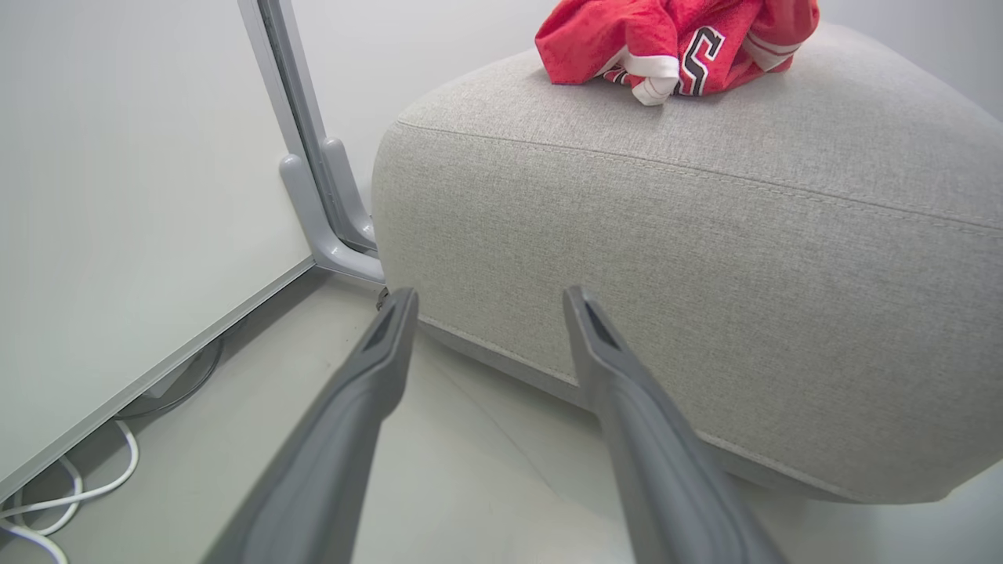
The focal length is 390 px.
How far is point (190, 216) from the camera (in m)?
0.46
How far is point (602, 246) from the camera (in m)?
0.28
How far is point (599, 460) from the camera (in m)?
0.43
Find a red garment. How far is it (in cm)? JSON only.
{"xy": [624, 40], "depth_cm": 26.8}
